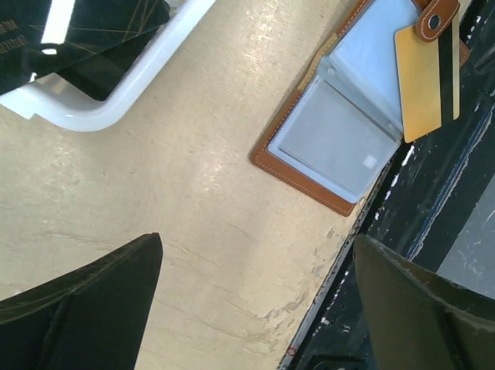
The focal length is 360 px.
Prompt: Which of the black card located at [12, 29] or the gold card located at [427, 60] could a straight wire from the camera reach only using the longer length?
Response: The gold card

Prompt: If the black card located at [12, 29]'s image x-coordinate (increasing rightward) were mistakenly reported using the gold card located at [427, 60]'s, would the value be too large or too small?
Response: Too large

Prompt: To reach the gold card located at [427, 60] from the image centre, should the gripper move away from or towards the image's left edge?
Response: Away from

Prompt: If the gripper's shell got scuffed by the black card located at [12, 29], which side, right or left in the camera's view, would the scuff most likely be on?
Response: Left

